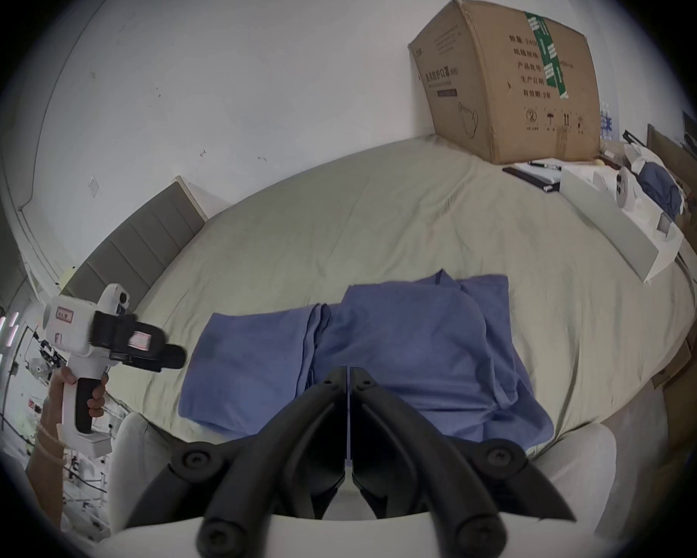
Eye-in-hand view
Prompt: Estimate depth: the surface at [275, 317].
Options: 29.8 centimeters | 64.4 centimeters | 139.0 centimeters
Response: 29.8 centimeters

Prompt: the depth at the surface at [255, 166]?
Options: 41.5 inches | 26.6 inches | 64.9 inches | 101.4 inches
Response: 41.5 inches

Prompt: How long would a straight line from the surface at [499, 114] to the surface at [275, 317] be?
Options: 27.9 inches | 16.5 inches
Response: 27.9 inches

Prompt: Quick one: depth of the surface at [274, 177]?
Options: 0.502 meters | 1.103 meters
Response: 1.103 meters

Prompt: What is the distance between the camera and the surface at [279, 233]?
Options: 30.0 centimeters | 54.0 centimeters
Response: 54.0 centimeters

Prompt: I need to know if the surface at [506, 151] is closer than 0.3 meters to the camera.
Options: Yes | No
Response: No

